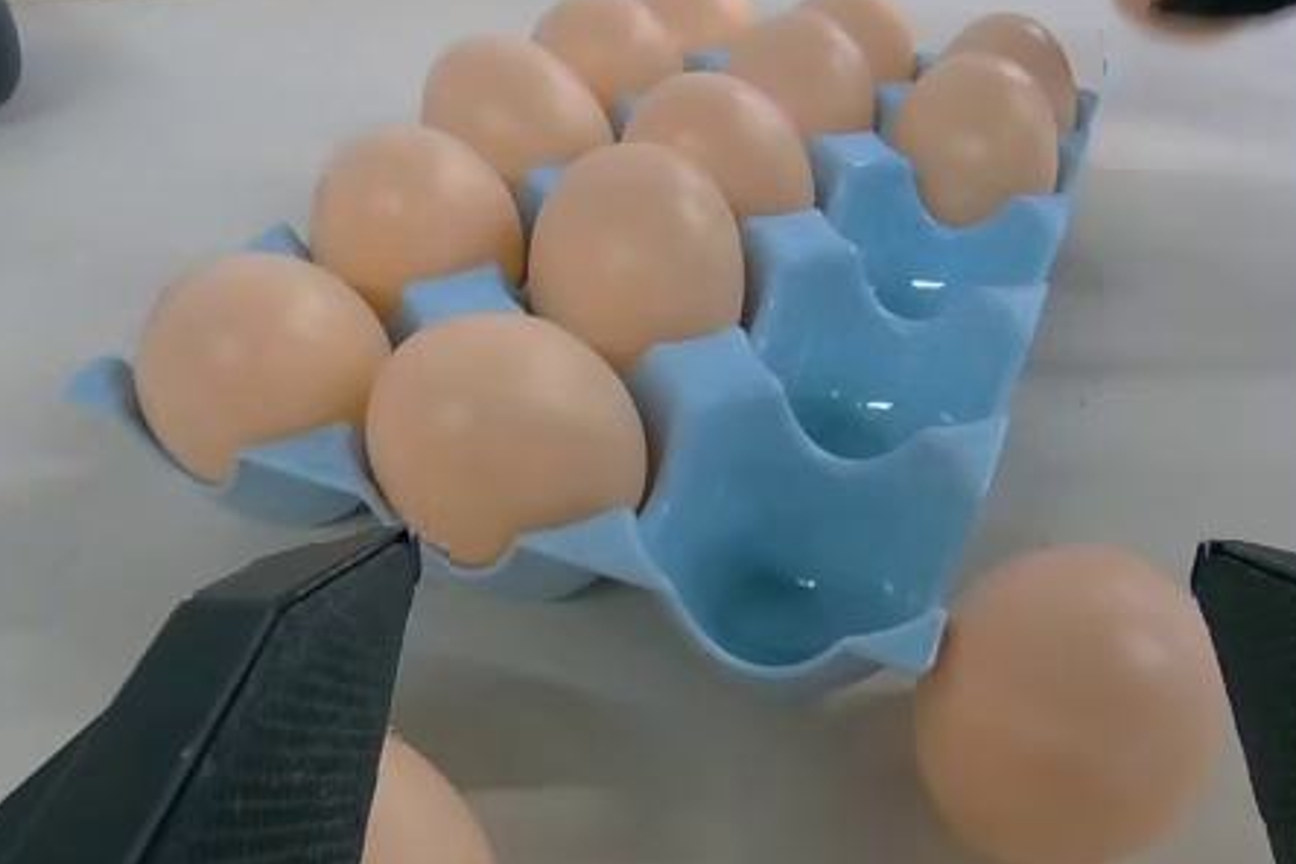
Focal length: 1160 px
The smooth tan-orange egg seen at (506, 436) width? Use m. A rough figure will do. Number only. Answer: 0.04
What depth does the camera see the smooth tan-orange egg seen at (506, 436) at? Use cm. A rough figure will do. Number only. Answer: 17
